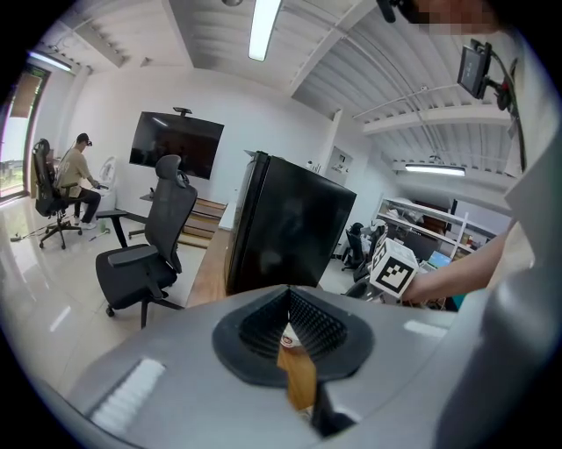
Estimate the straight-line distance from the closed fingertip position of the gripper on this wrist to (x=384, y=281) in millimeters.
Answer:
190

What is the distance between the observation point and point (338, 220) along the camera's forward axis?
45.2 cm

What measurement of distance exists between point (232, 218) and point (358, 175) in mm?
2334

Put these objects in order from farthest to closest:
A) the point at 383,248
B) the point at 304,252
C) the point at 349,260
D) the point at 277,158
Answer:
the point at 349,260 > the point at 304,252 > the point at 277,158 > the point at 383,248

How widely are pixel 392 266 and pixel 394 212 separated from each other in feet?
11.177

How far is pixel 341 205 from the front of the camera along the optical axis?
0.434 metres

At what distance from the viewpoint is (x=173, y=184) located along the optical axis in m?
0.656

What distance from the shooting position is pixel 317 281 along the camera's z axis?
525 mm

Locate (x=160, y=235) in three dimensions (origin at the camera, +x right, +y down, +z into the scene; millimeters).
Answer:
(-797, 85, 672)

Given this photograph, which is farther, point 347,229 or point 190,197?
point 347,229

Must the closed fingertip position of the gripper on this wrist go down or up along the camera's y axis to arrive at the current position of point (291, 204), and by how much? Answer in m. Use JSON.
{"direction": "up", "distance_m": 0.104}

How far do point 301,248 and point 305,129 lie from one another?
2.195 m

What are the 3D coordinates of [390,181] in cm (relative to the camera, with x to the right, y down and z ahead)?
(279.6, -108.7, 283.1)

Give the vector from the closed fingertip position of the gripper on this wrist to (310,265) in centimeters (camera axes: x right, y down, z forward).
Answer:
(9.3, 10.8, 36.8)

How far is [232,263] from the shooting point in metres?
0.381

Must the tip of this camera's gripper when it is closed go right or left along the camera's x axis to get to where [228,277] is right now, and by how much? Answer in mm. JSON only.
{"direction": "left", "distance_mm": 187}

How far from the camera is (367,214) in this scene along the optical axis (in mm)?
2824

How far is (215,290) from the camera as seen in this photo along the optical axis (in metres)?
0.413

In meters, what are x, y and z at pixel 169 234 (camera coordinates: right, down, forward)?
(-0.688, 0.073, 0.649)

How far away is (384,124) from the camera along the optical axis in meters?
1.546

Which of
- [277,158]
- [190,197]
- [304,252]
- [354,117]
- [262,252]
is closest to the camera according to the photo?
[277,158]

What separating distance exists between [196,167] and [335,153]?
2.056m

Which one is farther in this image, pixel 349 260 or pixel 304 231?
pixel 349 260

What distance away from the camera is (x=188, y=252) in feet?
5.066

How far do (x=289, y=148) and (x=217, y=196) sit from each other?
1326 millimetres

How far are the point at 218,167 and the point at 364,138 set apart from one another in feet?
8.645

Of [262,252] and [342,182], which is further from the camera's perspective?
[342,182]
